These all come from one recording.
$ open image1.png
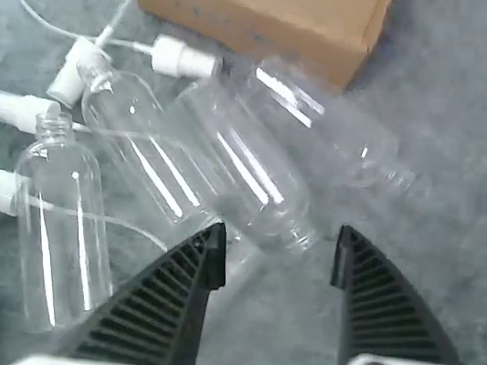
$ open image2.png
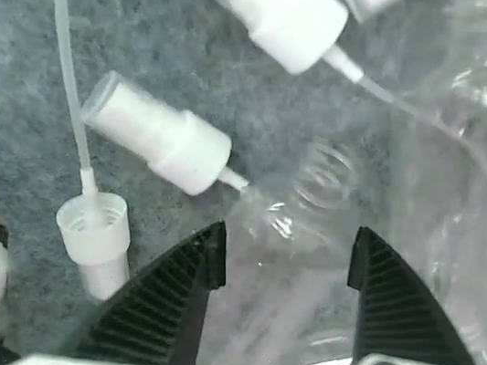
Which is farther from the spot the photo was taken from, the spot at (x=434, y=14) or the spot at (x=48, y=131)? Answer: the spot at (x=48, y=131)
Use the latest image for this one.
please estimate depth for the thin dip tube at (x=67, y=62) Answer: 0.132 m
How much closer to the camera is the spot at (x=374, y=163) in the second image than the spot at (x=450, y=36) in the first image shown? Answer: 0.163 m
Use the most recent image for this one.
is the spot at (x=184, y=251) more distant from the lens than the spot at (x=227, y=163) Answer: nope
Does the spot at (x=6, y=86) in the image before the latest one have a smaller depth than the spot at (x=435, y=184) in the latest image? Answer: nope
